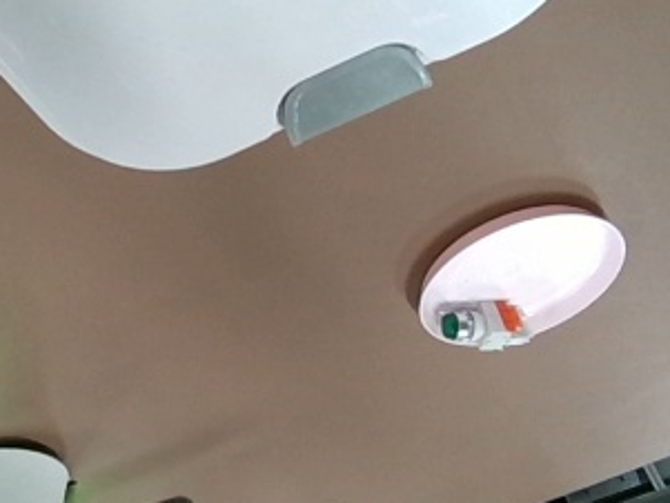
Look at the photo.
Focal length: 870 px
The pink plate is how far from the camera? It's about 765 millimetres away.
